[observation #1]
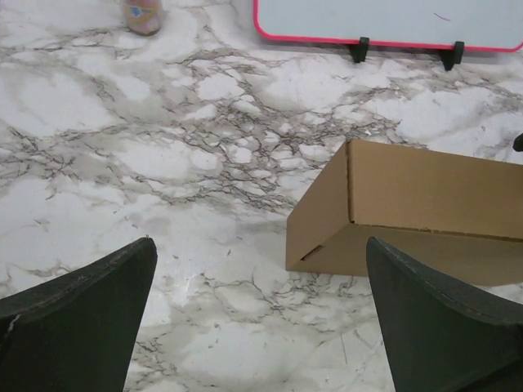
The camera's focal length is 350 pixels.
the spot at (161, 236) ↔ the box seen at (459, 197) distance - 28.2 centimeters
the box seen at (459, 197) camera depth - 23.2 centimeters
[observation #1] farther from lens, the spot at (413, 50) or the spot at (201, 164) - the spot at (413, 50)
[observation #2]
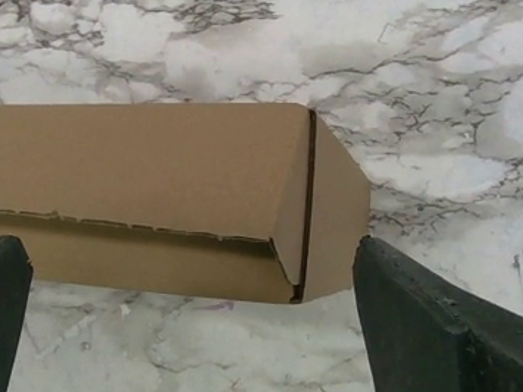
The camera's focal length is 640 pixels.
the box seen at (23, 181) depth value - 20.2 centimeters
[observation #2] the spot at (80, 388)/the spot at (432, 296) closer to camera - the spot at (432, 296)
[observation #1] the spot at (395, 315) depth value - 11.2 centimeters
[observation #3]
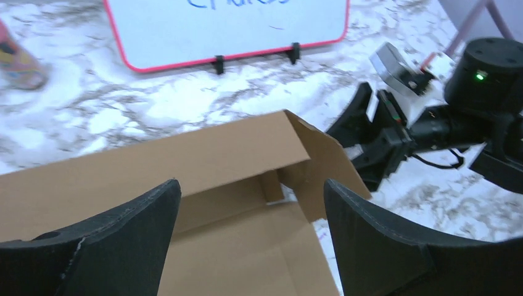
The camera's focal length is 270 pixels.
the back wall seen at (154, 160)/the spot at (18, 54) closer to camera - the back wall seen at (154, 160)
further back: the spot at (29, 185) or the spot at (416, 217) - the spot at (416, 217)
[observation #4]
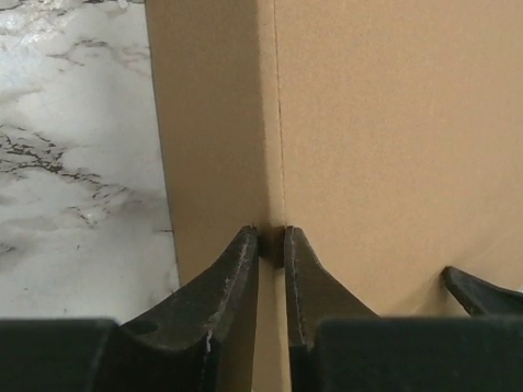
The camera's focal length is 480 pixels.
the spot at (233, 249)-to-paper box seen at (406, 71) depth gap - 5.3 centimeters
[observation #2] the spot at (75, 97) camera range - 43.1 centimeters
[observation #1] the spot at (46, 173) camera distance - 38.1 centimeters
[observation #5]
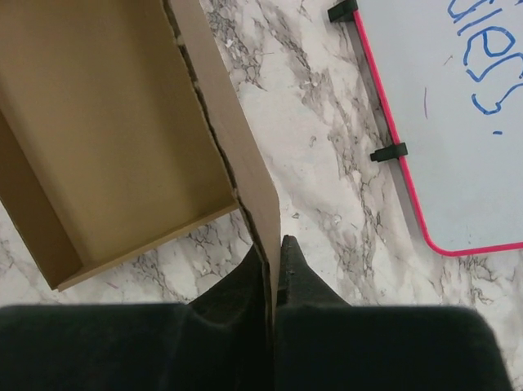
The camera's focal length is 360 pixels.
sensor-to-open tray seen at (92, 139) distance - 33.6 centimeters
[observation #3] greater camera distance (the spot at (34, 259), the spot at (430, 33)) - the spot at (430, 33)
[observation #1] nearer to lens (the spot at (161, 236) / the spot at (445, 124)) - the spot at (161, 236)
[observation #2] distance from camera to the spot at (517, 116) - 35.9 centimeters
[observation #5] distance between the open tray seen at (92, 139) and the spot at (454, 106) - 33.1 centimeters
